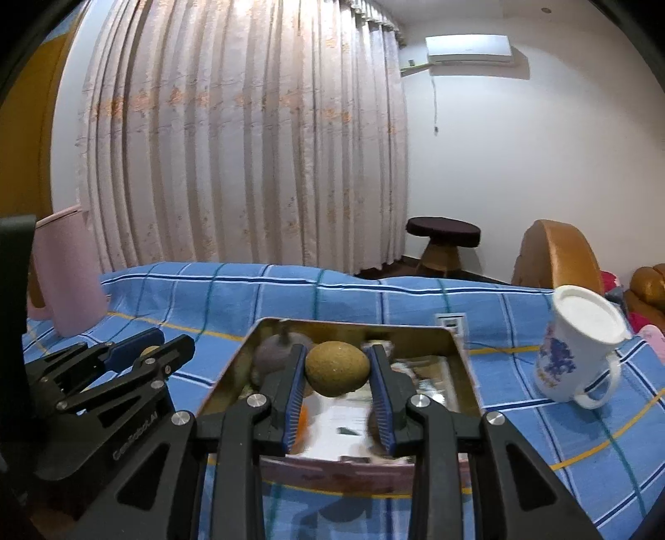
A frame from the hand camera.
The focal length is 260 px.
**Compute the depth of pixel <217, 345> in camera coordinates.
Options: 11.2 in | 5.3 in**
11.2 in

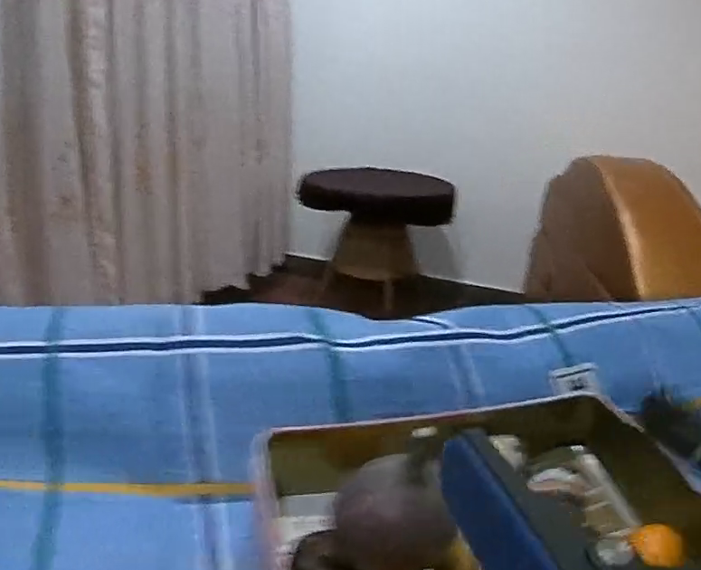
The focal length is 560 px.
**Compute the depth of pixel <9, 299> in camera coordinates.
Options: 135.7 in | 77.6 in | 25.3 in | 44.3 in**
44.3 in

